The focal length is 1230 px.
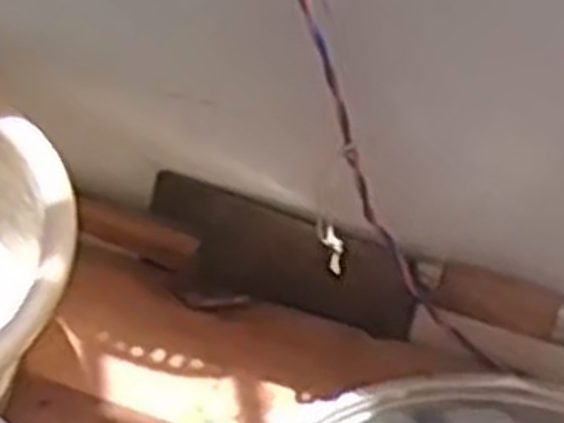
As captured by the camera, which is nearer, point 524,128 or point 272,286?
point 524,128

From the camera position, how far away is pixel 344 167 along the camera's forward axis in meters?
0.76

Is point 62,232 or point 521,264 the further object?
point 521,264

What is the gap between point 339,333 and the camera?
880mm

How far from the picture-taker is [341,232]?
30.93 inches

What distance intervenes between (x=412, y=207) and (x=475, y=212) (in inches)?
1.62

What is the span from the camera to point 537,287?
82.4cm

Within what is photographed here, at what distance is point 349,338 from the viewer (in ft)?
2.88

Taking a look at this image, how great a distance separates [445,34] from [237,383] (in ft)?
0.89

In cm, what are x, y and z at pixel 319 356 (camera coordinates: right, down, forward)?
(2.6, 10.2, 88.2)

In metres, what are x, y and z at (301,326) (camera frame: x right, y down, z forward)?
(0.013, 0.082, 0.889)

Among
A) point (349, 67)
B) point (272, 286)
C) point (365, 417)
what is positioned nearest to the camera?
point (349, 67)

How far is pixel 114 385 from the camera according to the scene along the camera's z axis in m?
0.81

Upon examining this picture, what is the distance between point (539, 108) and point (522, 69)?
0.110 ft

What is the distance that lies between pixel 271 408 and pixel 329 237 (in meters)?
0.12

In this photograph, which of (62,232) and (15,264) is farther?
(15,264)

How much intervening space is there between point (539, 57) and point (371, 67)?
9.4 centimetres

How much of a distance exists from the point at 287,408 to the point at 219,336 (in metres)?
0.12

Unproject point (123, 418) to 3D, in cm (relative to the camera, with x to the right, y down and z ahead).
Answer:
(-10.1, 13.3, 78.6)

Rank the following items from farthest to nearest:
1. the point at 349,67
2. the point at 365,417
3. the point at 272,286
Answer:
the point at 272,286
the point at 365,417
the point at 349,67

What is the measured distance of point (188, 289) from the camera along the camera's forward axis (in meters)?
0.89

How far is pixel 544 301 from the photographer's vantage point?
0.81 metres

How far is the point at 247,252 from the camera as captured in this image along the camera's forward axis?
2.852 feet
